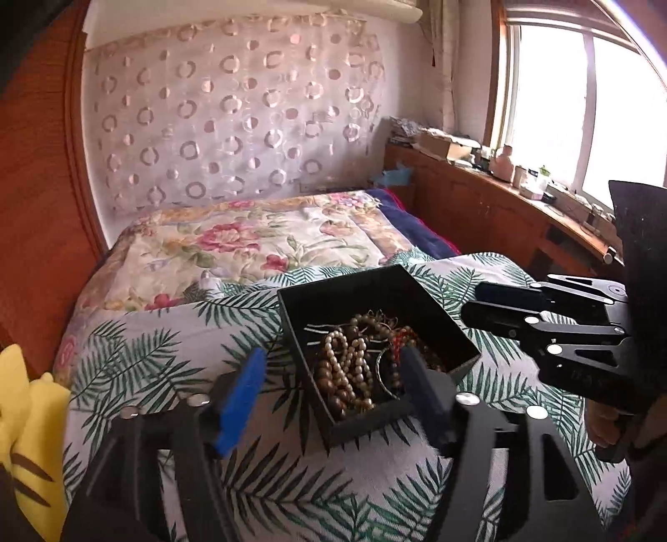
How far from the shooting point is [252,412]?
18.2 centimetres

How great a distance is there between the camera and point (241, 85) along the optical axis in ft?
4.263

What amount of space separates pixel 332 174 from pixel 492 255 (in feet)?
5.851

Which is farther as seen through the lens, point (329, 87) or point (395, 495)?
point (329, 87)

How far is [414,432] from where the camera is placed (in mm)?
174

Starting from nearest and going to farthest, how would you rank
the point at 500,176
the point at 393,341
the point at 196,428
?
the point at 196,428
the point at 393,341
the point at 500,176

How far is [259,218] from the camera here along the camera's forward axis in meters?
1.110

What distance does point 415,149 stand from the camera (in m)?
1.687

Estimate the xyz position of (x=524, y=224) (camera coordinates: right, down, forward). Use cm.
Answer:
(97.5, -30.2, 101.4)

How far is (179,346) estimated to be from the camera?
224 mm

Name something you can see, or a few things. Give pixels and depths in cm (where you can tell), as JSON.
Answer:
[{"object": "black open box", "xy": [416, 288], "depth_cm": 23.3}, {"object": "thin gold ring", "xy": [381, 375]}, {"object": "yellow plush", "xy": [24, 416]}, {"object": "floral quilt", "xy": [258, 245], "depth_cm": 91.7}]

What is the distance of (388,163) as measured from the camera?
6.502 feet

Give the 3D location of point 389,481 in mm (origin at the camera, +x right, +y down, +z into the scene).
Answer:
(41, 143, 142)

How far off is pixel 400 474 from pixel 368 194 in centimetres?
141.3

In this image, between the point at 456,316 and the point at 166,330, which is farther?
the point at 456,316

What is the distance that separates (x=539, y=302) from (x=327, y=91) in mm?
2010

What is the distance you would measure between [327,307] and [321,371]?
7.6 centimetres

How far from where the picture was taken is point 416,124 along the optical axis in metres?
1.699
